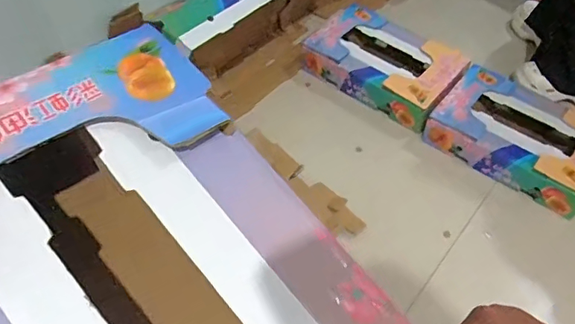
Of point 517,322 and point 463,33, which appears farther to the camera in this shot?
point 463,33

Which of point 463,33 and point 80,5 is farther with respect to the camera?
point 463,33

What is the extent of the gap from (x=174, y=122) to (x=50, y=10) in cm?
86.4

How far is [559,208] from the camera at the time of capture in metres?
1.003

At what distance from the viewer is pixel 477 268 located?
0.867 meters

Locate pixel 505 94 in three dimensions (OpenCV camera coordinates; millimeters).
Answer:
(562, -174, 1159)

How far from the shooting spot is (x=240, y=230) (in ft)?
1.118

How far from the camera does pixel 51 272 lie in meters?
0.311

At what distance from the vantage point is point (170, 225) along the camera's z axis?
335 mm

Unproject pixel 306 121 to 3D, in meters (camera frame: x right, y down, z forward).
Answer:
(0.053, -0.104, 1.232)

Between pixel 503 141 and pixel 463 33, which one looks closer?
pixel 503 141

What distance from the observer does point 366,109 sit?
124.8 centimetres

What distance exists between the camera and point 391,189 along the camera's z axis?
1.112 meters

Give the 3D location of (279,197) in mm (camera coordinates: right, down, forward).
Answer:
(-5, 27, 364)

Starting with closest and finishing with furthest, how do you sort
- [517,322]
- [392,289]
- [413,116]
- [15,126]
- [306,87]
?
[517,322]
[15,126]
[392,289]
[413,116]
[306,87]

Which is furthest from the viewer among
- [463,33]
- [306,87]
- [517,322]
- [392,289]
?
[463,33]

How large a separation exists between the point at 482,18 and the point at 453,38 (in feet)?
0.574

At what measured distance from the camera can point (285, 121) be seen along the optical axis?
4.030 feet

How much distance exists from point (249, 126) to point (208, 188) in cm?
85.6

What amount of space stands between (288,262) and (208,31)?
2.832 feet

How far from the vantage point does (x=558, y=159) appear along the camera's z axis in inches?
39.03

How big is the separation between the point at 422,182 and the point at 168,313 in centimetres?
82.1

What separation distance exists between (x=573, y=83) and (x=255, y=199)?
4.568 ft
